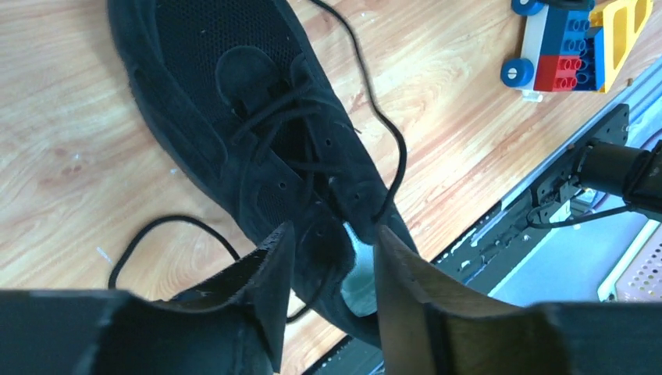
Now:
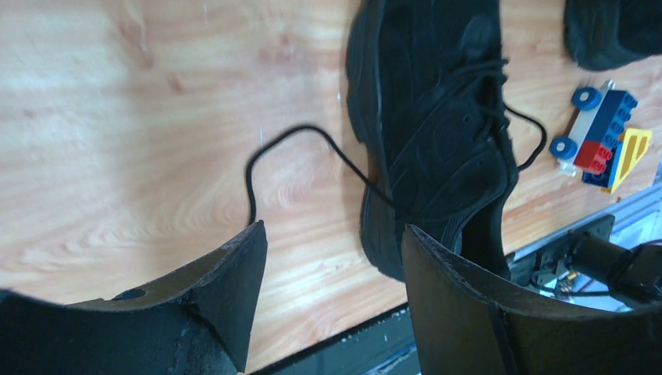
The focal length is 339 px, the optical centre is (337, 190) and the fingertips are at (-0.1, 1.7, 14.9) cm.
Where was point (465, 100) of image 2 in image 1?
[269, 162]
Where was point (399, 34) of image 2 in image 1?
[157, 110]
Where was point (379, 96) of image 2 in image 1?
[193, 174]
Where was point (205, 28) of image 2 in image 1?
out of view
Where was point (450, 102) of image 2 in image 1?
[253, 171]
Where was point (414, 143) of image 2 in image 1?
[245, 219]
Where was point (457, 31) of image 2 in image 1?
[214, 80]
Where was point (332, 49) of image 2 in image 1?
[128, 128]
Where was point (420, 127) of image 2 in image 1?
[240, 206]
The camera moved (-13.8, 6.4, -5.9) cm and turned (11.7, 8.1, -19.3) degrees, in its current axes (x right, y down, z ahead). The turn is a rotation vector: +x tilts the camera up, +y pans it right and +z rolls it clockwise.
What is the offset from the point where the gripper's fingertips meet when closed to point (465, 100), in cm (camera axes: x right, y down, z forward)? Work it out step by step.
In image 1: (269, 162)
Lens distortion: small
Without the rotation = (269, 162) rotated by (-11.7, -8.1, 19.3) degrees = (220, 201)
Parallax in x = 220 - 465 = -245 px
Pixels from centre = 220 - 337 = -117 px
Depth = (focal length * move right - pixels from centre * move ahead) / parallax = (339 * (-13.8) - (-117) * (-5.9)) / (-245) = (-4678.2 - 690.3) / (-245) = -5368.5 / (-245) = 21.9 cm
Right of the camera: about 8.4 cm
Down from the camera: about -5.9 cm
From the fingertips = (right, down, depth) - fingertips = (8.4, -5.9, 21.9) - (-0.1, 1.7, 14.9) = (8.5, -7.6, 7.0) cm
Would closing now pinch that exact spot? no
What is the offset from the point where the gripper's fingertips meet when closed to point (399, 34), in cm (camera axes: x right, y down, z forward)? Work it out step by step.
In image 1: (157, 110)
Lens distortion: small
Without the rotation = (157, 110) rotated by (-11.7, -8.1, 19.3) degrees = (129, 111)
Parallax in x = 129 - 399 = -270 px
Pixels from centre = 129 - 337 = -208 px
Depth = (focal length * move right - pixels from centre * move ahead) / parallax = (339 * (-13.8) - (-208) * (-5.9)) / (-270) = (-4678.2 - 1227.2) / (-270) = -5905.4 / (-270) = 21.9 cm
Right of the camera: about 4.1 cm
Down from the camera: about -10.2 cm
From the fingertips = (right, down, depth) - fingertips = (4.1, -10.2, 21.9) - (-0.1, 1.7, 14.9) = (4.2, -11.9, 7.0) cm
Would closing now pinch that exact spot? no
